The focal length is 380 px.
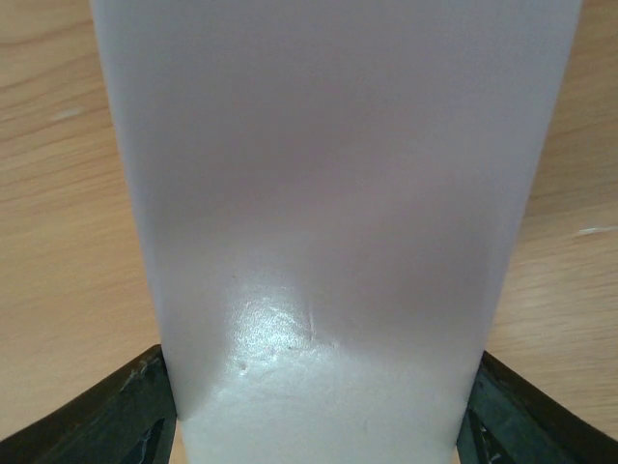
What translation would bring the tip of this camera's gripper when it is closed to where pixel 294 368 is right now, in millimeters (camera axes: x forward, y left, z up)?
(-15, 5, 3)

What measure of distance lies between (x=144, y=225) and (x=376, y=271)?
0.144 feet

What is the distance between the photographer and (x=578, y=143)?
3.58 inches

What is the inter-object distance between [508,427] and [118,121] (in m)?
0.090

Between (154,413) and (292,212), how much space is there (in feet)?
0.188

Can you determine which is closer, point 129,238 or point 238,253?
point 238,253

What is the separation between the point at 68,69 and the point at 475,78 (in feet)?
0.367

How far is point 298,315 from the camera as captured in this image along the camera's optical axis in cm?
7.5

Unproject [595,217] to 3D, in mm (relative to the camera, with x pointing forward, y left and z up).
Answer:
(97, -75, 3)

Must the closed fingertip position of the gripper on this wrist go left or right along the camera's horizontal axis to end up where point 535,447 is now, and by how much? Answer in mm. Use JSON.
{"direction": "right", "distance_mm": 37}

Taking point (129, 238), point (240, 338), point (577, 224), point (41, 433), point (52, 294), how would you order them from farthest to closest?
point (52, 294) → point (129, 238) → point (577, 224) → point (240, 338) → point (41, 433)

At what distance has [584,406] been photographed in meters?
0.123

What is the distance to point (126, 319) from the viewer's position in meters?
0.151

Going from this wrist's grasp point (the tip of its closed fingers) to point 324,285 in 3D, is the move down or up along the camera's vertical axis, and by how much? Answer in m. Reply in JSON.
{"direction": "up", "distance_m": 0.022}

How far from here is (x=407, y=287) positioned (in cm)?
7.2

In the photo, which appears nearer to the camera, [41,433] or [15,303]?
[41,433]

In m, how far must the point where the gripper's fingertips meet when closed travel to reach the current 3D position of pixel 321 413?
0.014

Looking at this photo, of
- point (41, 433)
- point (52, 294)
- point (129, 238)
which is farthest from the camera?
point (52, 294)

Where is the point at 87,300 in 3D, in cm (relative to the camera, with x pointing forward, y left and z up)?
(15.1, 8.9, -2.8)

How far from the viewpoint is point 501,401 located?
7.3cm

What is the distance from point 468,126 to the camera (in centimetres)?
6.1

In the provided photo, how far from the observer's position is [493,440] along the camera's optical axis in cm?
8.0

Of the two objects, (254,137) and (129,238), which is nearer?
(254,137)

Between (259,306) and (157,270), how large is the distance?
2.1cm

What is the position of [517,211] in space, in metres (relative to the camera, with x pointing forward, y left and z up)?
(0.066, -0.037, 0.003)

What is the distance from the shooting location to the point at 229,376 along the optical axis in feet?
0.268

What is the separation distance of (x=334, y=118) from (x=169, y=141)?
1.10 inches
